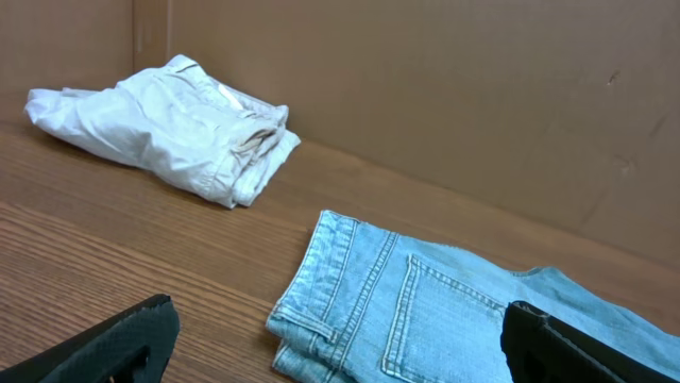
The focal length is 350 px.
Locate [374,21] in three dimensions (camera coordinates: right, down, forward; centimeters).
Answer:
(5.2, -26.5, 53.5)

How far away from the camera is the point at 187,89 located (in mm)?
540

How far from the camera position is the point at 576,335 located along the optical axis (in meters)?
0.07

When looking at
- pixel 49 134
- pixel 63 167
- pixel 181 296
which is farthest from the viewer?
pixel 49 134

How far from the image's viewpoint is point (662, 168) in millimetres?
538

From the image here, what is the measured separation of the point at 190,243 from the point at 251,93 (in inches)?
14.93

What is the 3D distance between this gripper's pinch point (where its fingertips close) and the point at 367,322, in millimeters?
201

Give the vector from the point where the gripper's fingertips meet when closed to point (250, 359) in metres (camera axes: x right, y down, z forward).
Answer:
(-0.067, 0.090, 0.160)

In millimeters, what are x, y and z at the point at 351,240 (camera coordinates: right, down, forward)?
(10, 51, 362)

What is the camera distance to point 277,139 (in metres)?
0.54

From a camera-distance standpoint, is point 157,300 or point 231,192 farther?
point 231,192

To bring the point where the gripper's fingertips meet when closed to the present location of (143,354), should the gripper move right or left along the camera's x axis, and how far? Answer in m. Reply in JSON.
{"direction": "left", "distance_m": 0.046}

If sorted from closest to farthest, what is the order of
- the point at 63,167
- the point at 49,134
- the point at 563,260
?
the point at 63,167, the point at 49,134, the point at 563,260

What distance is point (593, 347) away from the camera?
0.219ft

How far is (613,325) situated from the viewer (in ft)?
1.26

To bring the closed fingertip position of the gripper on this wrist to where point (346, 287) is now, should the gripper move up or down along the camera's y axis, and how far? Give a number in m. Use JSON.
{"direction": "down", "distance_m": 0.051}

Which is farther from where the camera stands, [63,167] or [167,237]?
[63,167]

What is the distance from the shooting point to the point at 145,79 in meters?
0.49

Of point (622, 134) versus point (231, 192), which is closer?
point (231, 192)

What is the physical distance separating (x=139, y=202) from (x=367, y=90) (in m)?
0.38

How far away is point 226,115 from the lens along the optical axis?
49.9 cm

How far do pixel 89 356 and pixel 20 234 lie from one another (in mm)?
323

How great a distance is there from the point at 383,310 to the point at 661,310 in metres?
0.45

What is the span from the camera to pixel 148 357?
0.08 metres

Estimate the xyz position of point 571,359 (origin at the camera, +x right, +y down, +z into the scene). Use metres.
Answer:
(0.046, 0.034, 0.069)

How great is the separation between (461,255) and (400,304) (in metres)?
0.12

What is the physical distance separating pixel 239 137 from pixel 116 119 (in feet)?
0.45
